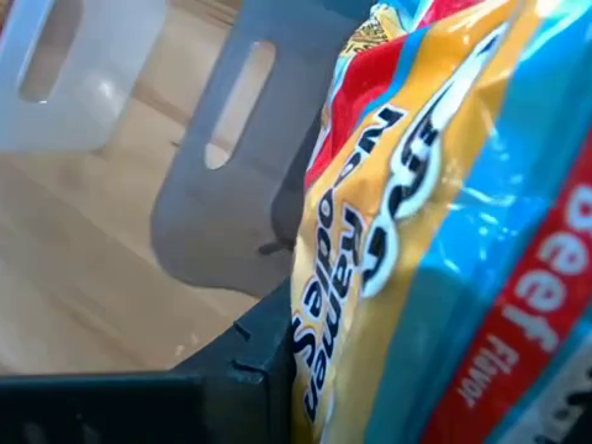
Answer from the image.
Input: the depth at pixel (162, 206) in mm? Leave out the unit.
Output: 259
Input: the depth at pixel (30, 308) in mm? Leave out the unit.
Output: 309
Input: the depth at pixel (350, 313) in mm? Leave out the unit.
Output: 62
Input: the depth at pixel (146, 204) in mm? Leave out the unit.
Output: 264
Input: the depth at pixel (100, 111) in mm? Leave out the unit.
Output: 273
